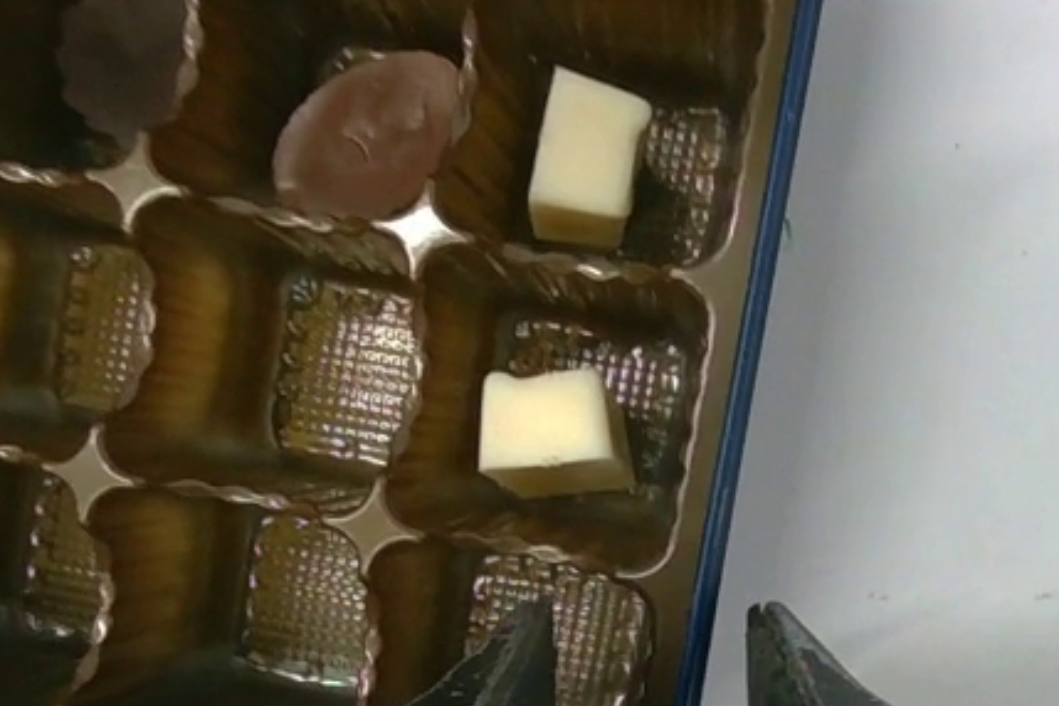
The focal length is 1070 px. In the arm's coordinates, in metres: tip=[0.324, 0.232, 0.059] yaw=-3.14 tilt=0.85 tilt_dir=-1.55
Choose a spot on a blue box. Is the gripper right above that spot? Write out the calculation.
Blue box: at (749, 373)
Going straight down, the gripper lands at: (647, 622)
Error right in the picture: about 0.013 m
Error up in the picture: about 0.034 m
Picture right, in the arm's axes = (cos(yaw), sin(yaw)) = (cos(-3.14), sin(-3.14)) = (-1.000, -0.002)
Picture up, in the arm's axes = (-sin(yaw), cos(yaw)) = (0.002, -1.000)
Move = error right * picture right + error up * picture up = 0.013 * (-1.000, -0.002) + 0.034 * (0.002, -1.000) = (-0.013, -0.034) m
Goal = tip + move = (0.324, 0.232) + (-0.013, -0.034) = (0.311, 0.198) m
Length of the move = sqrt((-0.013)^2 + (-0.034)^2) = 0.036 m
Lined up (within 0.02 m)? 0.036 >= 0.02, so no
